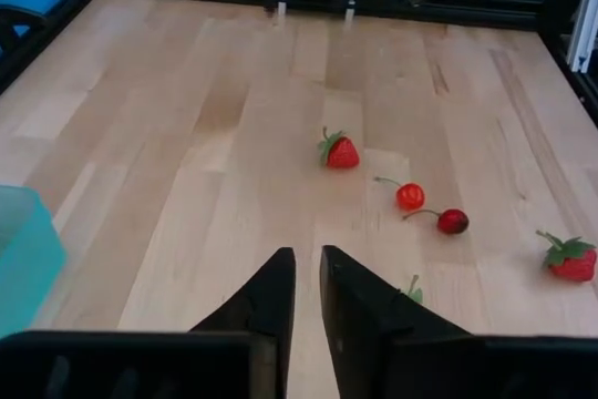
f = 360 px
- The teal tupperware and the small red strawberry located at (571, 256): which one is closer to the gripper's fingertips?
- the teal tupperware
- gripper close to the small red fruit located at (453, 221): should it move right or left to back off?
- left
